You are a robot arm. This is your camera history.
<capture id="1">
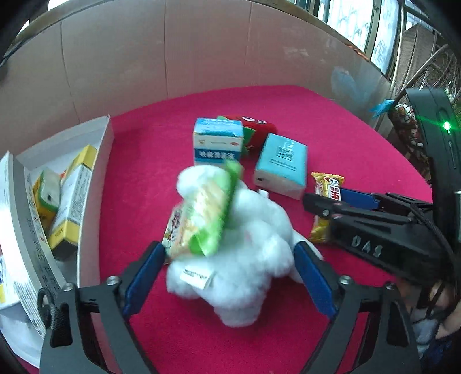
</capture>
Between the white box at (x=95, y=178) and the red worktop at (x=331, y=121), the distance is 0.421m.
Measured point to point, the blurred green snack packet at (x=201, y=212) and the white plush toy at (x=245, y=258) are 0.033m apart.
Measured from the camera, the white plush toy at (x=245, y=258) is 0.087m away.
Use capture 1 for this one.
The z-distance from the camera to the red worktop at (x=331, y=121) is 0.317m.
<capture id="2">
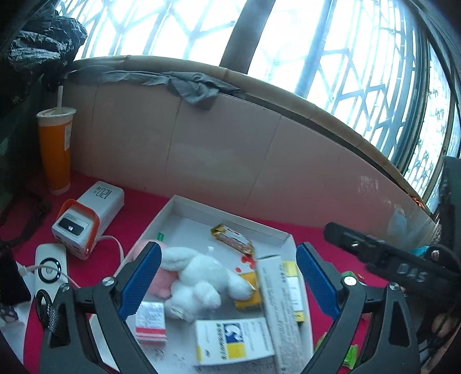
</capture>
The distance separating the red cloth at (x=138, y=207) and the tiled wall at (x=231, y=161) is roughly 0.213m.
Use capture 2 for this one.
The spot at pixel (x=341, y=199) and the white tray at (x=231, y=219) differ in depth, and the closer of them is the white tray at (x=231, y=219).
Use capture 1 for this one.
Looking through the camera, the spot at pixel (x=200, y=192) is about 0.100m away.
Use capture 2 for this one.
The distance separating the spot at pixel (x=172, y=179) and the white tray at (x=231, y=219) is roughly 0.151m.
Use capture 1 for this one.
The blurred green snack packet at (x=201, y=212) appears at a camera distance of 0.091m.
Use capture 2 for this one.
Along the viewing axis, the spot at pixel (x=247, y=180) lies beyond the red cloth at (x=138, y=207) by 0.066m.
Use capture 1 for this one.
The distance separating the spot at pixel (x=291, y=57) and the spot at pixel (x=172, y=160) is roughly 0.484m.
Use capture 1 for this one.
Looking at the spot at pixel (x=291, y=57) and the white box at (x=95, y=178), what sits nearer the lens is the white box at (x=95, y=178).
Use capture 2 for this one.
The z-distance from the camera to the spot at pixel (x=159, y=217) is 0.275m.
